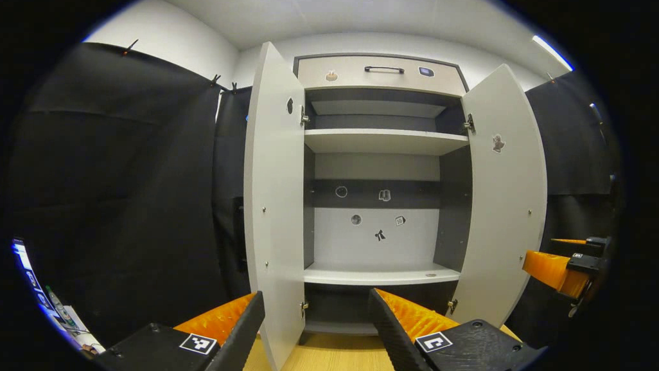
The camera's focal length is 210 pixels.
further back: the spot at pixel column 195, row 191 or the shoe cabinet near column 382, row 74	The spot at pixel column 195, row 191.
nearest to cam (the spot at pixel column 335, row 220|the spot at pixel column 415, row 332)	The spot at pixel column 415, row 332.
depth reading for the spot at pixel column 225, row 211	98.6 cm.
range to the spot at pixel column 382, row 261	74.6 cm.
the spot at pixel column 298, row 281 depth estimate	47.5 cm.
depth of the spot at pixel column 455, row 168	58.3 cm.
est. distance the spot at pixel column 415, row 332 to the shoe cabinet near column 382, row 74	62.8 cm.
